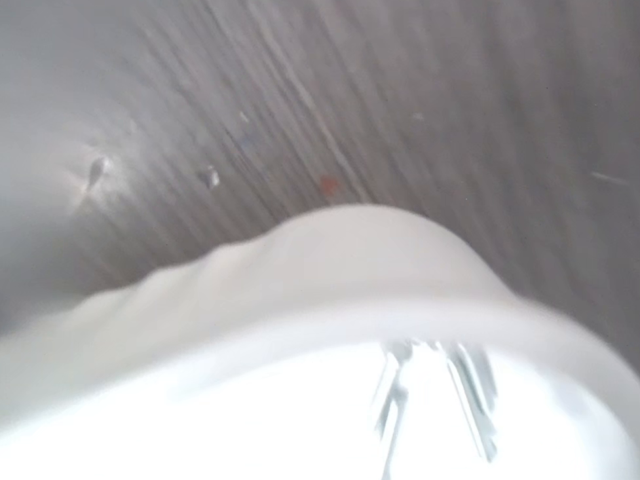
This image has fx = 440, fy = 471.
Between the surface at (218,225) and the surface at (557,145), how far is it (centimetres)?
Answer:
8.4 centimeters.
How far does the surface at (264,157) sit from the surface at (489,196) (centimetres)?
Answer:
5.5 centimeters.
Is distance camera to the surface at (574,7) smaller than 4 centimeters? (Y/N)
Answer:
N.
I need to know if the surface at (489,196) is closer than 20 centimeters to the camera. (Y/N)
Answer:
Y.
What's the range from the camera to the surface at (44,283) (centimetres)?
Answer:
11.7 centimeters.
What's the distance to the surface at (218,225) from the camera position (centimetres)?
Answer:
11.1 centimeters.
